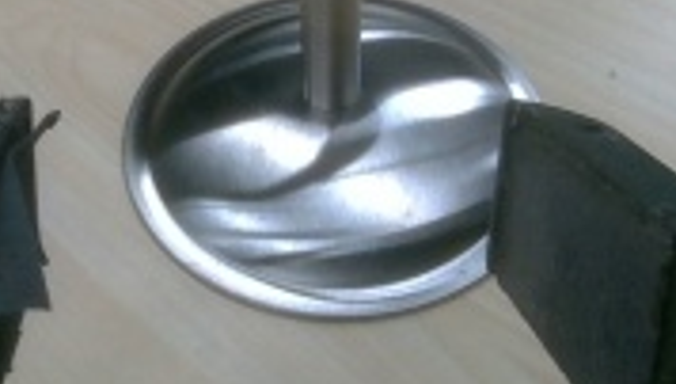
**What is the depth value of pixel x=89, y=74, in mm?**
Approximately 308 mm.

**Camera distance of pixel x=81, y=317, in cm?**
Approximately 25.0 cm.

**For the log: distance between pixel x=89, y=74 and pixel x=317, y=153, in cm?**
Approximately 9.8 cm.

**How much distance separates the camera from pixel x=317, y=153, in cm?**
Approximately 28.0 cm.

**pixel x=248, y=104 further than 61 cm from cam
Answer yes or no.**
No.

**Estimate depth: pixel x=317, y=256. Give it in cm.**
Approximately 26.1 cm.

